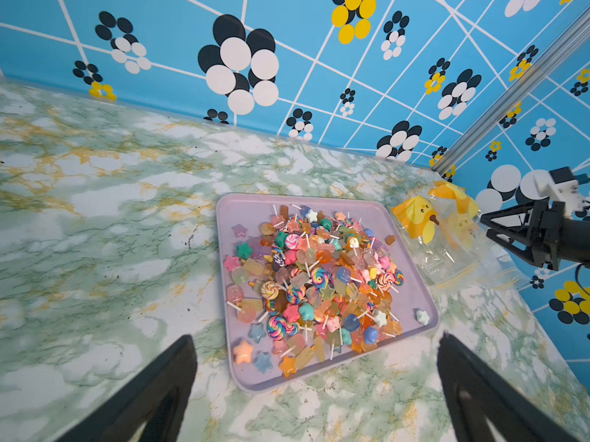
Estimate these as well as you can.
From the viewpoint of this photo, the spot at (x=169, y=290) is 32.6 cm away.
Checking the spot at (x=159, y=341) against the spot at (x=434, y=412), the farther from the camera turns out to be the spot at (x=434, y=412).
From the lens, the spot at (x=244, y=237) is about 40.6 cm away.
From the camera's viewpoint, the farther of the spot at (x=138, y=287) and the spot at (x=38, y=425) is the spot at (x=138, y=287).
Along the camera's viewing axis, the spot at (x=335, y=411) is 32.0 cm out.
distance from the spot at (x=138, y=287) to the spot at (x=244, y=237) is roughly 14.9 cm
